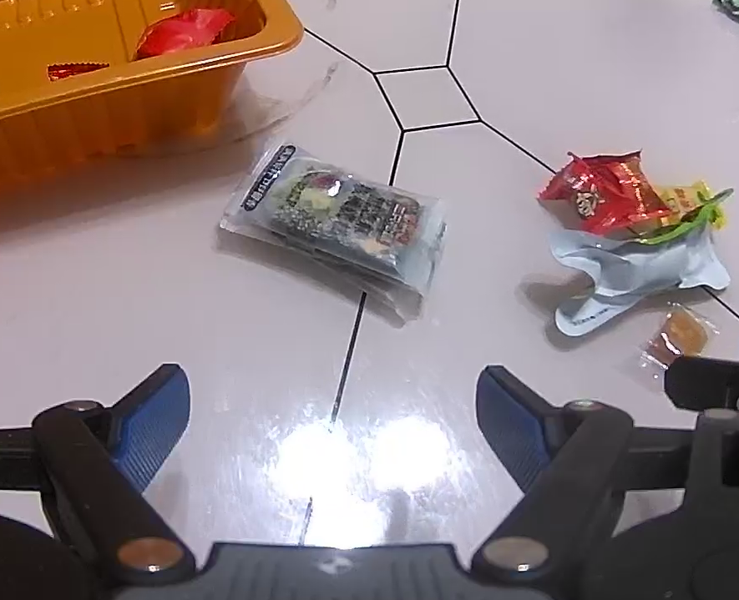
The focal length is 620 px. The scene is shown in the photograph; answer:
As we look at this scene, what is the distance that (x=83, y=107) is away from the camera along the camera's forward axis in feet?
0.724

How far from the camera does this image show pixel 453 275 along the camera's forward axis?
0.265 metres

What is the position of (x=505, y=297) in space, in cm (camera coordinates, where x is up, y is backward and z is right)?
(0.0, -26.3, 5.8)

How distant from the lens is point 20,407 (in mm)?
206

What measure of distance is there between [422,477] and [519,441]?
10.8 centimetres

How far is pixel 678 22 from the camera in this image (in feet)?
1.356

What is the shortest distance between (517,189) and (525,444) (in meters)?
0.202

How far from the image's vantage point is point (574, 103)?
33.6 cm

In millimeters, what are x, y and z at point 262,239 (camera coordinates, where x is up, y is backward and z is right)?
(24, -244, -42)

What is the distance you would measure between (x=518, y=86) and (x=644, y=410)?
0.196 metres

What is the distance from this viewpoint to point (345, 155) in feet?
0.949

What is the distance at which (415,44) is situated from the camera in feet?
1.117

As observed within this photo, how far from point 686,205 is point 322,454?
8.49 inches

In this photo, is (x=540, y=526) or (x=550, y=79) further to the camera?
(x=550, y=79)

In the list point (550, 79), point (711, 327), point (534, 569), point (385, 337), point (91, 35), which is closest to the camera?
point (534, 569)

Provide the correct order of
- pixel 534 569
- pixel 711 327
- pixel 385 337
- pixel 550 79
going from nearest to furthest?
pixel 534 569 < pixel 385 337 < pixel 711 327 < pixel 550 79

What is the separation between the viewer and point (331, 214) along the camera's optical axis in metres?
0.241

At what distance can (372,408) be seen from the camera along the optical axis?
0.230m

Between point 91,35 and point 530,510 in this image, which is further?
point 91,35

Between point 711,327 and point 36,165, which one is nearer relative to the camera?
point 36,165

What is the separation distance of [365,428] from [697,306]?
0.572 ft

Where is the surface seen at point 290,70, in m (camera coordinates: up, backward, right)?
(0.122, -0.314, -0.042)

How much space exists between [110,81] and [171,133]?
0.227ft
